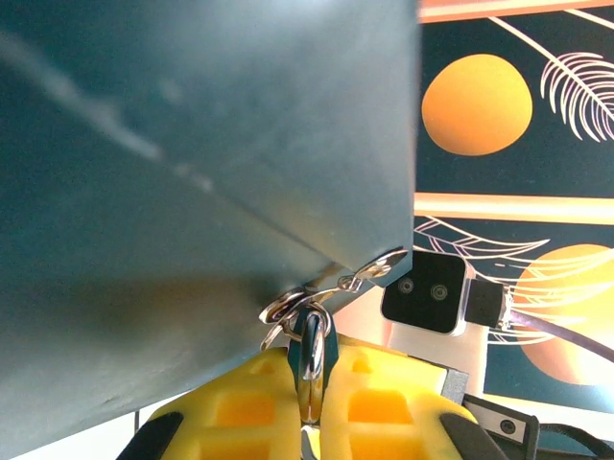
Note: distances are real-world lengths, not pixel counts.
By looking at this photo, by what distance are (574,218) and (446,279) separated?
0.56 meters

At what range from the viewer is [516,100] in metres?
0.64

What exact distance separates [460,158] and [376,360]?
2.053ft

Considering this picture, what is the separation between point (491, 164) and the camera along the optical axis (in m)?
0.65

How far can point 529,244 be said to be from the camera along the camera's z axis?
637 mm

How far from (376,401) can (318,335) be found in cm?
2.1

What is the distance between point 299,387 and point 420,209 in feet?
2.13

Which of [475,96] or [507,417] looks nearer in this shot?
[507,417]

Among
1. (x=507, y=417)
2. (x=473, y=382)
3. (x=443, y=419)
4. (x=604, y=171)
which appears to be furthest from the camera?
(x=604, y=171)

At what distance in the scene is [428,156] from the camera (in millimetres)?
681

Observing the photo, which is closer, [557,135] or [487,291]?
[487,291]

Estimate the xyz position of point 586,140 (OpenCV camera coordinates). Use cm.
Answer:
(45.9, -15.0, 61.2)

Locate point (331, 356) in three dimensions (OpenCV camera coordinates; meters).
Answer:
(0.006, 0.028, 0.087)

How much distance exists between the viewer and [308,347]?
84 mm

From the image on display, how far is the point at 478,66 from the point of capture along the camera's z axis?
25.88 inches

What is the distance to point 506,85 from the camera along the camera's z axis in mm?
645

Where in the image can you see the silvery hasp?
(369, 271)

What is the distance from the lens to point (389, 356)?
0.404 ft
